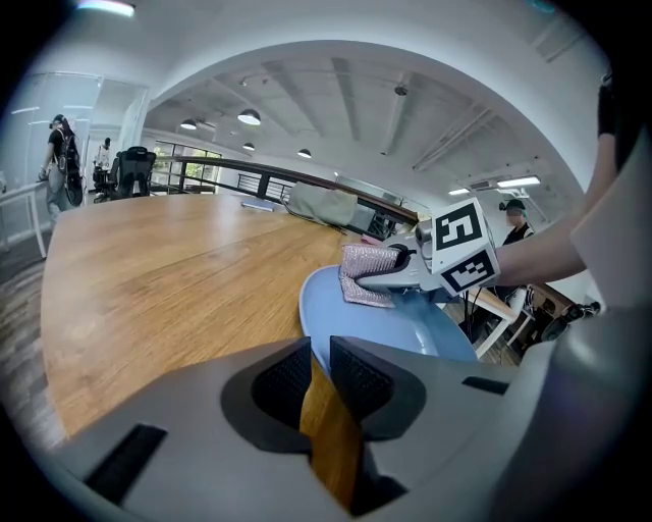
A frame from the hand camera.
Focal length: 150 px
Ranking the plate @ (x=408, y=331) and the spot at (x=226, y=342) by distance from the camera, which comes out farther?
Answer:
The plate @ (x=408, y=331) is further away.
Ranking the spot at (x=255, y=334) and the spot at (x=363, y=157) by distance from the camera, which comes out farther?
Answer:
The spot at (x=363, y=157) is further away.
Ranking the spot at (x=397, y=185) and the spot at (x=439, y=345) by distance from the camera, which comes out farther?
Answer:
The spot at (x=397, y=185) is further away.
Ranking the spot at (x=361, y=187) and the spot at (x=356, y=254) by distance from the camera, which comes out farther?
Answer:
The spot at (x=361, y=187) is further away.
